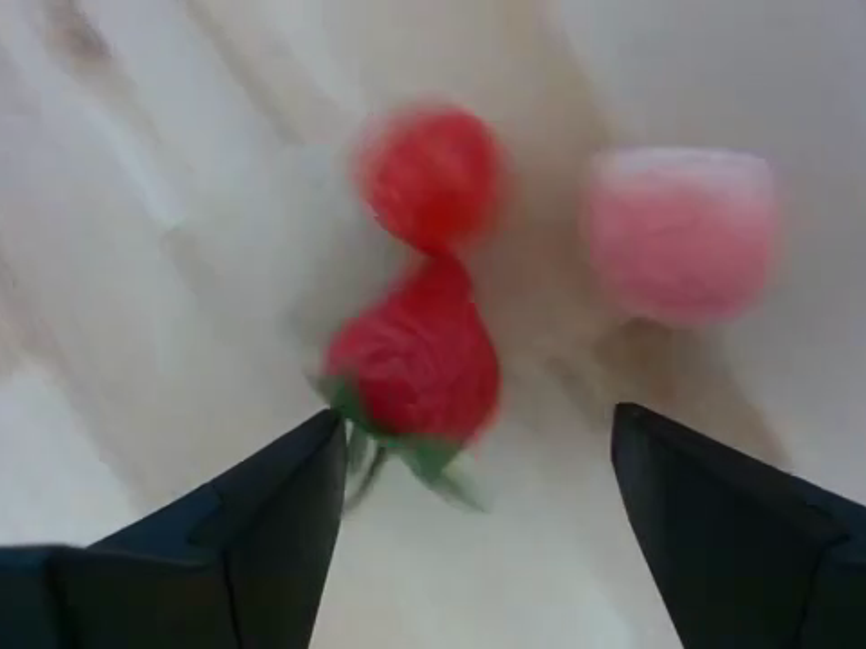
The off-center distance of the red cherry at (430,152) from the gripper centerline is 0.9 cm to the left.
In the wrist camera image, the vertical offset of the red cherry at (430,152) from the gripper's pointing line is 5.0 cm up.
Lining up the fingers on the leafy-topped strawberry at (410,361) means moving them 1.2 cm to the left and 1.7 cm up.
